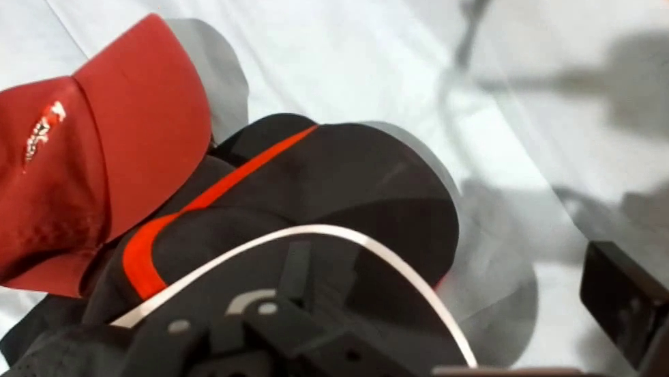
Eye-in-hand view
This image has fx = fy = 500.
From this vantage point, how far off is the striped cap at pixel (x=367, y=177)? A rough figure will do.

27 cm

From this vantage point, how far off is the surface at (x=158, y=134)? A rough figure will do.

33 cm

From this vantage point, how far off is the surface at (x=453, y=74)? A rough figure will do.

30 cm

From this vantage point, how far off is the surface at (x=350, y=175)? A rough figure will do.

27 cm

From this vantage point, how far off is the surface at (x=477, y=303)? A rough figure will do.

29 cm

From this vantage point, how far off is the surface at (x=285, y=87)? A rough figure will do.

36 cm

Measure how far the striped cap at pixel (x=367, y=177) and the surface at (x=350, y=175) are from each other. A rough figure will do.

1 cm

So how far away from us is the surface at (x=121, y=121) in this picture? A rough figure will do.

33 cm

